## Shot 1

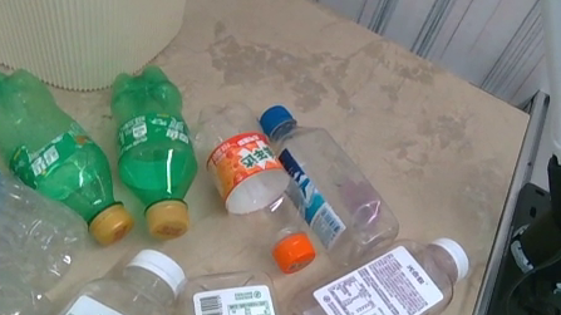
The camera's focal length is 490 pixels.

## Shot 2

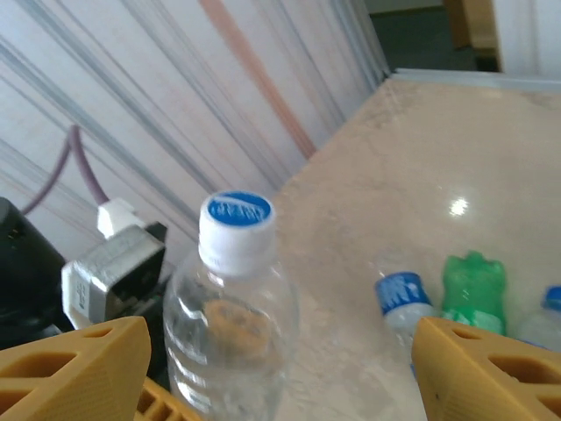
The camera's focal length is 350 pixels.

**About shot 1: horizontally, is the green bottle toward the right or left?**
left

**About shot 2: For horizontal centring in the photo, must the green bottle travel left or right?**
left

